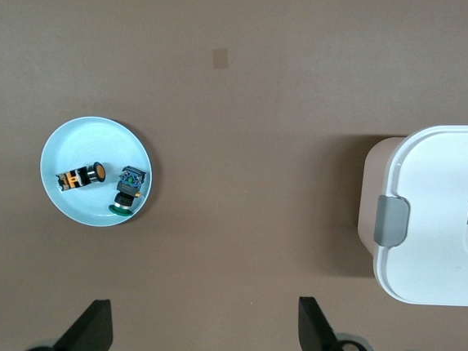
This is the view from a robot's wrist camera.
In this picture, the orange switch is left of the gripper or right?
left

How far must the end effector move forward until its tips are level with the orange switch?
13.5 inches

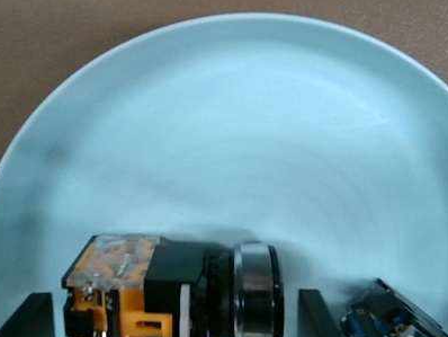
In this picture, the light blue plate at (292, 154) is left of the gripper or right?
right

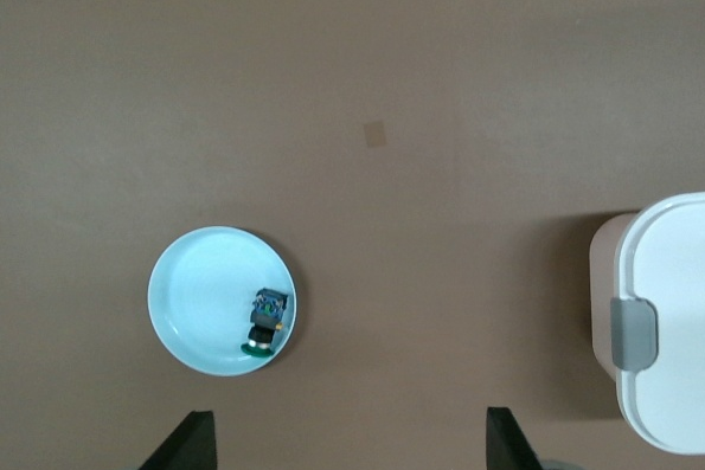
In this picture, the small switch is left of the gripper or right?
left

